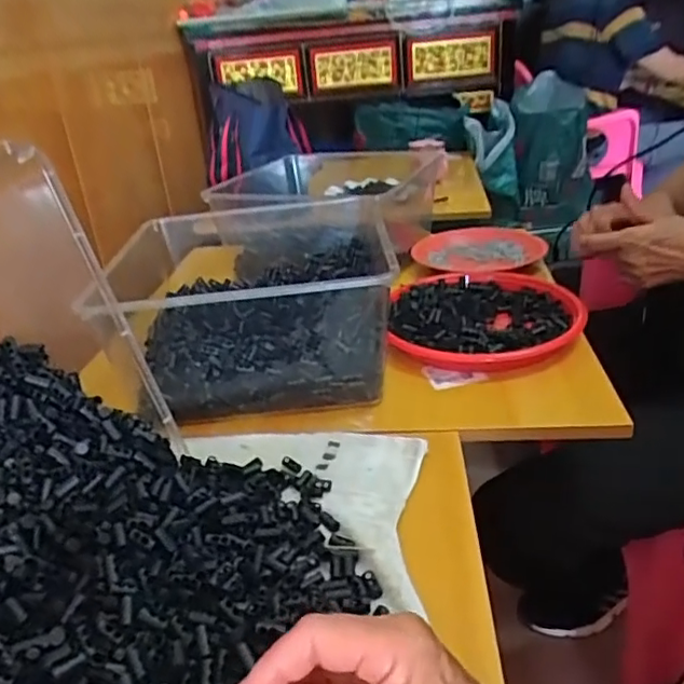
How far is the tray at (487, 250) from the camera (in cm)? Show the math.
Opposite edges: (410, 254), (548, 246)
Physical size ~ 21.8 cm
Size in the image = sqrt((548 - 410)**2 + (254 - 246)**2) = 138 px
Focal length ~ 630 px
Depth = focal length * physical size / size in the image = 630 * 21.8 / 138 = 99.5 cm
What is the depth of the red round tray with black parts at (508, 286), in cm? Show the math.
Opposite edges: (388, 326), (586, 325)
Physical size ~ 24.5 cm
Size in the image = sqrt((586 - 388)**2 + (326 - 325)**2) = 198 px
Depth = focal length * physical size / size in the image = 630 * 24.5 / 198 = 78.0 cm
